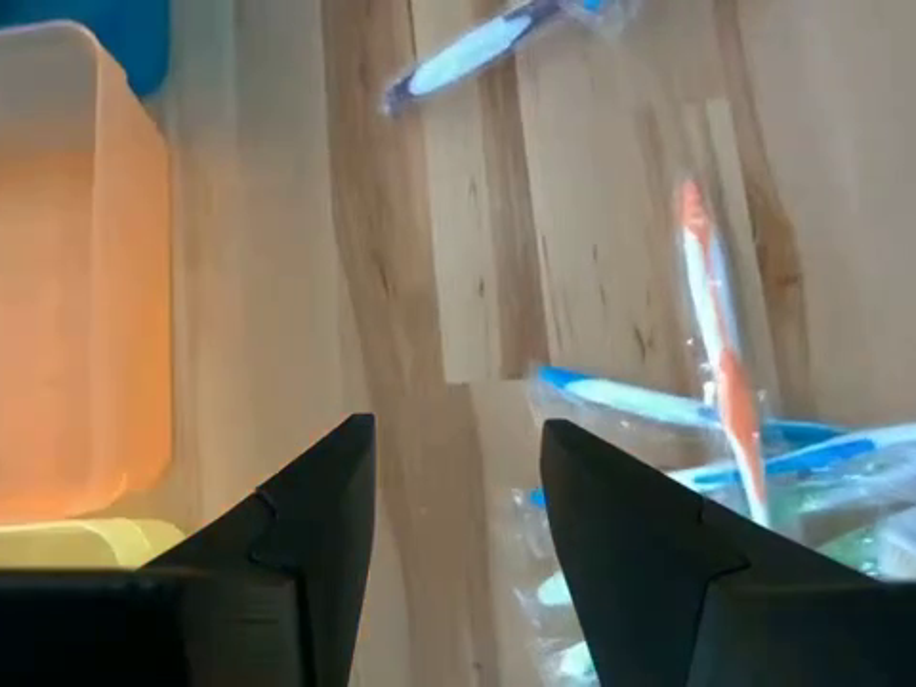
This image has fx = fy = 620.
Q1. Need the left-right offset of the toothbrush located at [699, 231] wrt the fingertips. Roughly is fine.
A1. right by 12 cm

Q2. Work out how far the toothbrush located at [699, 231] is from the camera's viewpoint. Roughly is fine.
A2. 26 cm

